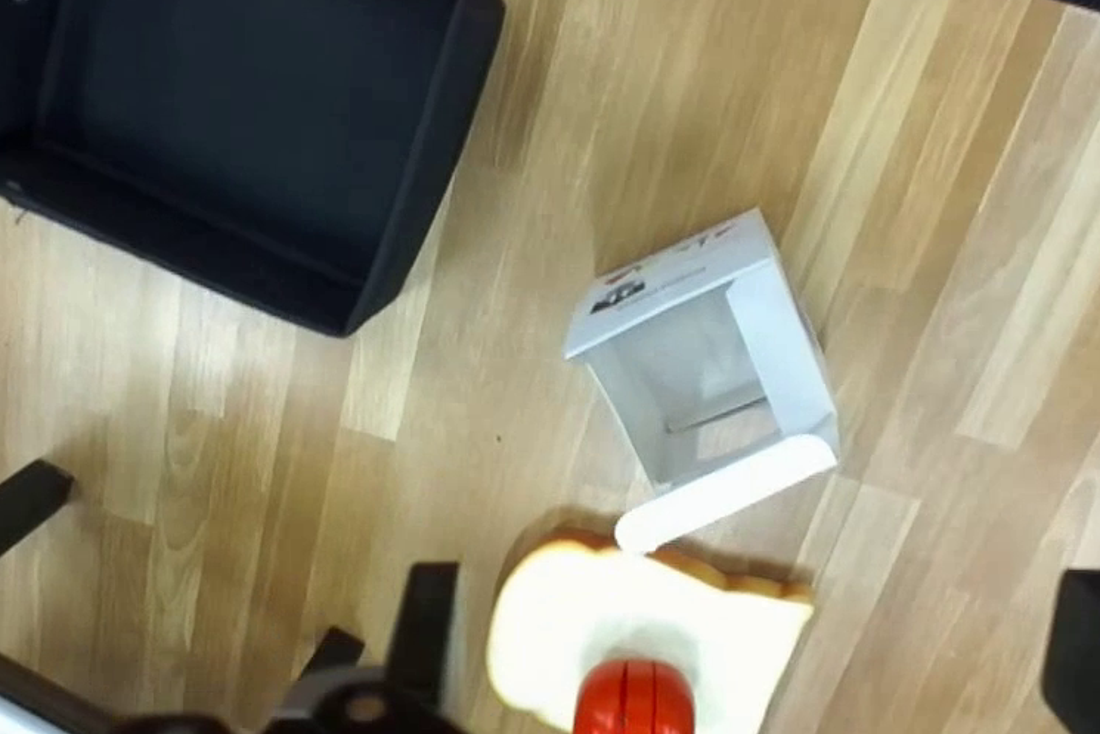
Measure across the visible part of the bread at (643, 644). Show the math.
Real size ≈ 13.2 cm
Edges: (499, 593), (772, 691)
Size in the image = √((772 − 499)² + (691 − 593)²) = 290 px
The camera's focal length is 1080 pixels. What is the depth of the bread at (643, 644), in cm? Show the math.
Distance = focal length × real size ÷ size in the image = 1080 × 13.2 ÷ 290 = 49.2 cm
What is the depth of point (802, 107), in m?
0.413
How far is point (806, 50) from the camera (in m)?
0.405
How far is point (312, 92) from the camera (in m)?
0.425
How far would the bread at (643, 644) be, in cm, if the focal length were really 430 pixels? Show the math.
Distance = focal length × real size ÷ size in the image = 430 × 13.2 ÷ 290 = 19.6 cm
